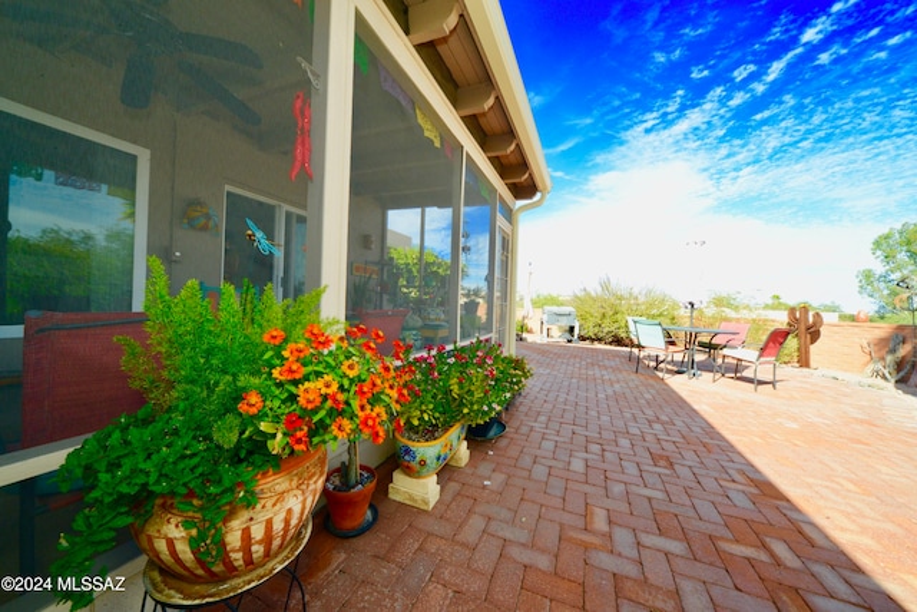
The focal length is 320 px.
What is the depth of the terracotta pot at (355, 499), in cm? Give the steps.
Opposite edges: (338, 467), (338, 534)
True size ≈ 30.9 cm
Size in pixels = 534 - 467 = 67 px
Depth = focal length · true size / size in pixels = 320 · 30.9 / 67 = 147.6 cm
